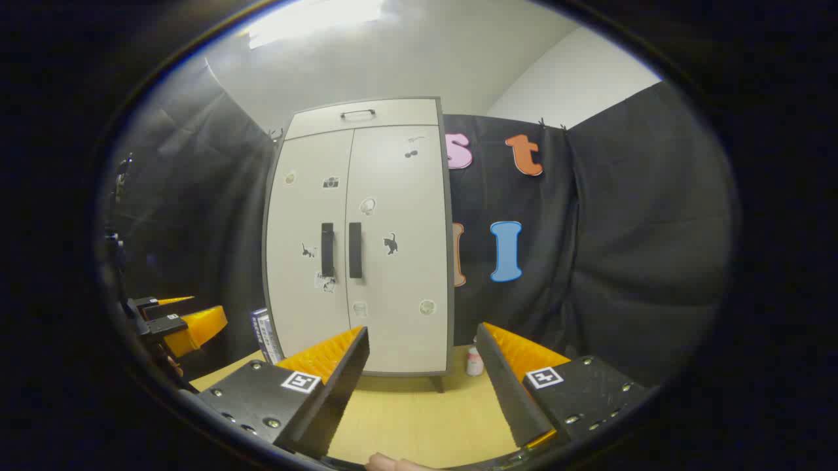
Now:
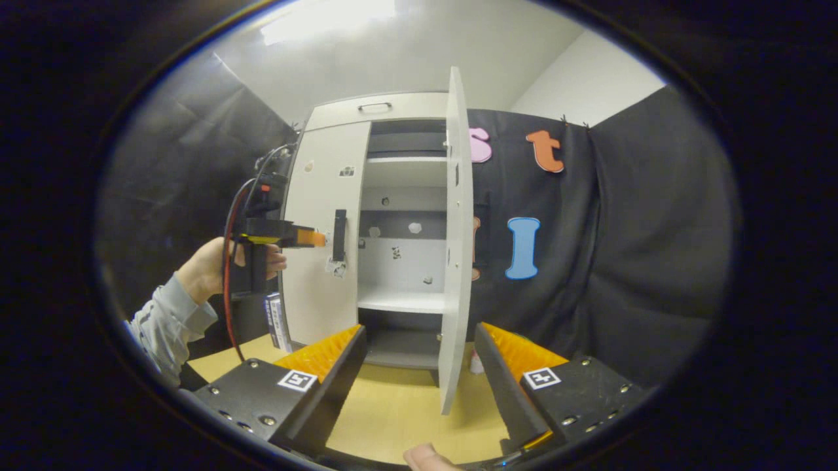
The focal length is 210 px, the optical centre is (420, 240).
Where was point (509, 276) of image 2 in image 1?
[494, 279]
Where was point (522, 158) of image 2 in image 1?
[501, 163]
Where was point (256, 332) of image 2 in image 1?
[246, 350]
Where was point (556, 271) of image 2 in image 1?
[540, 271]
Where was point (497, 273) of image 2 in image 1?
[482, 277]
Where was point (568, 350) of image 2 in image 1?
[559, 346]
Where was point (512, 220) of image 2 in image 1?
[494, 224]
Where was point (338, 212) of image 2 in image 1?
[324, 226]
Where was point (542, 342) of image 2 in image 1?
[536, 340]
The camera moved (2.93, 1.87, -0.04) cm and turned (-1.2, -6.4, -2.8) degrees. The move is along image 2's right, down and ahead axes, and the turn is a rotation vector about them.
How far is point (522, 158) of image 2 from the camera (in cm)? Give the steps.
Same point in image 1: (501, 163)
Lens distortion: too large to triangulate
Depth ≈ 81.6 cm
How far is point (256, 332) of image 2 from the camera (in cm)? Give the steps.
Same point in image 1: (246, 350)
Lens distortion: too large to triangulate
Depth ≈ 69.2 cm
